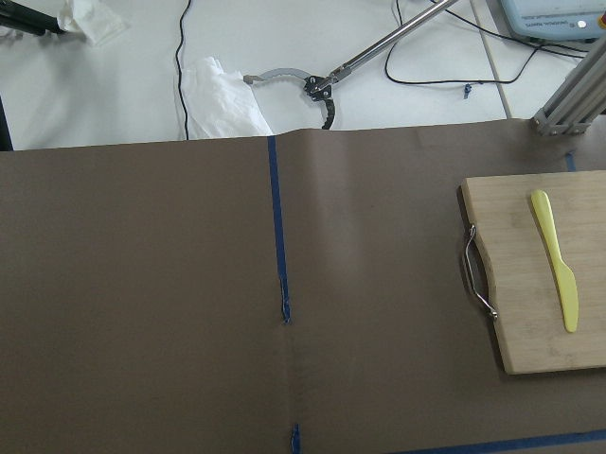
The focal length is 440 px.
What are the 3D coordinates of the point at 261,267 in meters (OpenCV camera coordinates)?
(-0.050, 0.045, 0.528)

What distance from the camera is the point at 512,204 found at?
0.553 m

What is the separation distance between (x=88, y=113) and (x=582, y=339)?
77.2 centimetres

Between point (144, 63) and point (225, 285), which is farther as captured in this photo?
point (144, 63)

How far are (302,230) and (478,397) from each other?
0.897 feet

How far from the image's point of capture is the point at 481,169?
588 mm

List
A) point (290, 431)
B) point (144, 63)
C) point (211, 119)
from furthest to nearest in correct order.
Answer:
1. point (144, 63)
2. point (211, 119)
3. point (290, 431)

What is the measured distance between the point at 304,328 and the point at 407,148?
0.280 m

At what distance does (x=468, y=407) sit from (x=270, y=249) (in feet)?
0.926

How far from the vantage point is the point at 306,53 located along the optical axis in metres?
0.789

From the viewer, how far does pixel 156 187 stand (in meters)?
0.564

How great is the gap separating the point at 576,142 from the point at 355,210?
0.330m

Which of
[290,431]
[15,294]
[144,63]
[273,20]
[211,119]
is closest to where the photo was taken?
[290,431]

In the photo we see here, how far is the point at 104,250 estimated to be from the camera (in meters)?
0.531

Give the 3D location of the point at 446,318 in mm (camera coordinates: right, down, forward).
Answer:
(166, 103, 511)

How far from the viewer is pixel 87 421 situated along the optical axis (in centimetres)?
45.9

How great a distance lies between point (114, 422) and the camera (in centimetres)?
45.9

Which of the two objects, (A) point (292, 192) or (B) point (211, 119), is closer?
(A) point (292, 192)

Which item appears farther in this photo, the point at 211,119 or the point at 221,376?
the point at 211,119

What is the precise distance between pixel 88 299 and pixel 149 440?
0.564 ft

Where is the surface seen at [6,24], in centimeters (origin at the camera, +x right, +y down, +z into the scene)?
(-47.8, -33.1, 70.3)

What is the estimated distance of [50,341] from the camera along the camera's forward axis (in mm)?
488

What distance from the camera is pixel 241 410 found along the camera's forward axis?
0.467m
